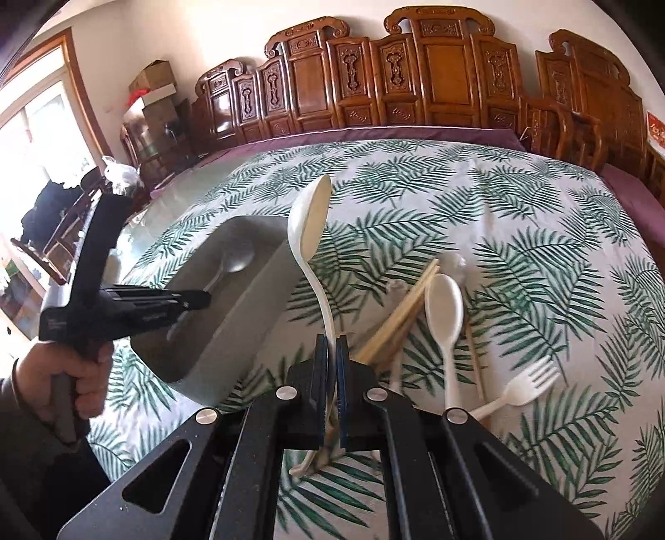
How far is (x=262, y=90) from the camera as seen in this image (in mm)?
1174

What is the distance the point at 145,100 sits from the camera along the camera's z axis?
43.83 inches

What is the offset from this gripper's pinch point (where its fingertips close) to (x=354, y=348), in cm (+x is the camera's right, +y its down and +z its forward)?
(1.8, 2.0, 8.0)

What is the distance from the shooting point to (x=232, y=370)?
19.7 centimetres

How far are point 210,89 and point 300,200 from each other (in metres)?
1.91

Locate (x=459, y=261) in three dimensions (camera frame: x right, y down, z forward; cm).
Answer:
(12.9, -2.0, 23.5)

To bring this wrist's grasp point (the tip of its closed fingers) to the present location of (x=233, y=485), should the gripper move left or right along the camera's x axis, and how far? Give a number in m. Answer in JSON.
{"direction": "left", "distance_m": 0.023}

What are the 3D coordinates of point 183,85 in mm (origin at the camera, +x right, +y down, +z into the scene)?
(-1156, -1531, 1317)

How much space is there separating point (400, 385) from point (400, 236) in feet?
0.58

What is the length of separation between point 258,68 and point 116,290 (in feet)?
5.21

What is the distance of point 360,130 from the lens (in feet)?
3.31

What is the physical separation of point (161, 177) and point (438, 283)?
189.4 centimetres

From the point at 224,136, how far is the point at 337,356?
73.62 inches

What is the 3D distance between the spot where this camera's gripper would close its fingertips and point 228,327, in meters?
0.10

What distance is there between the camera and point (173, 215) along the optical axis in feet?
1.80

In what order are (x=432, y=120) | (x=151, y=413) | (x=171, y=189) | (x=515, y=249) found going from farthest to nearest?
(x=432, y=120) → (x=171, y=189) → (x=515, y=249) → (x=151, y=413)

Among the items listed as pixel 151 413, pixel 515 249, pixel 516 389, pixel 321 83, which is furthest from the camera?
pixel 321 83

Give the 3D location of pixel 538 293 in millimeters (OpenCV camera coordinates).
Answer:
(205, 13, 192)

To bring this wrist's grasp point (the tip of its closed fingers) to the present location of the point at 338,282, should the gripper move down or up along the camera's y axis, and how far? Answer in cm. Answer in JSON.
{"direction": "up", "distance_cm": 3.5}

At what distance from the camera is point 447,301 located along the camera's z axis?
199 mm

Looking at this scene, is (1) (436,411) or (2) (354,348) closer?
(1) (436,411)

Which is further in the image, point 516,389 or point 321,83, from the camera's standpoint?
point 321,83

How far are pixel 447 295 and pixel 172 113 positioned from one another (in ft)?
7.17

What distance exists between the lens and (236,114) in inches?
52.70

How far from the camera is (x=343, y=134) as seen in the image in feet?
3.29

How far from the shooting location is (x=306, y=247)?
13.6 centimetres
